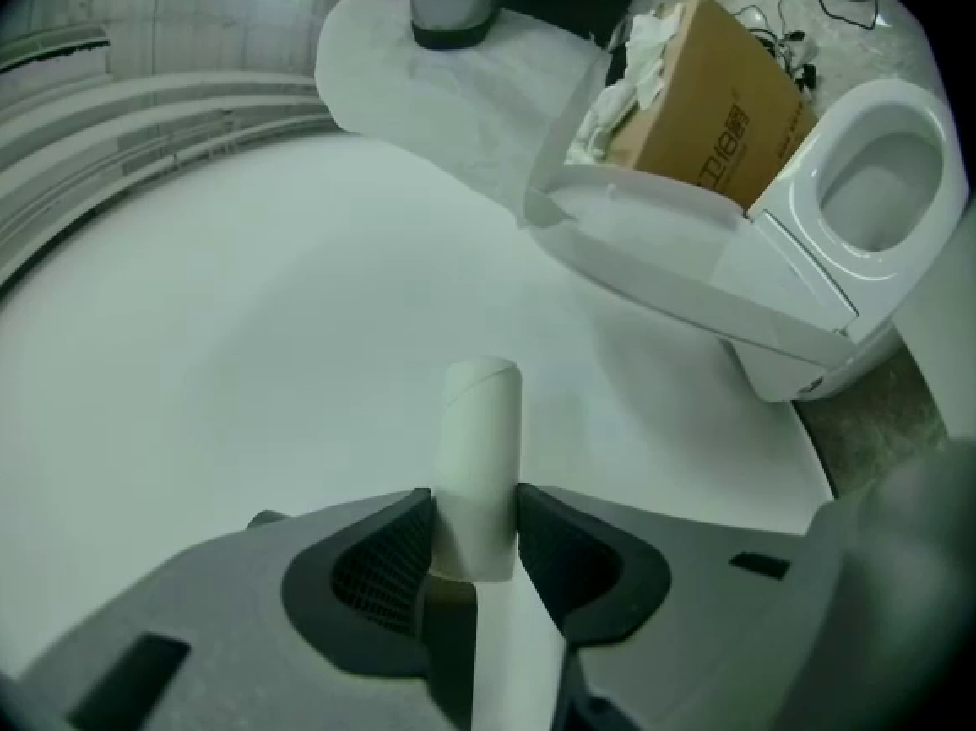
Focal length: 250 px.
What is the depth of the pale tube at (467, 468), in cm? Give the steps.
Actual size: about 4.0 cm
Endpoints: (434, 467), (518, 472)
Apparent size = sqrt((518 - 434)^2 + (472 - 467)^2) = 84 px
Depth = focal length * actual size / apparent size = 250 * 4.0 / 84 = 11.9 cm
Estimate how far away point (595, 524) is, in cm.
7.0
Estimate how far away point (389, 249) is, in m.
0.37
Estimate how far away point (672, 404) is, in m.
0.25
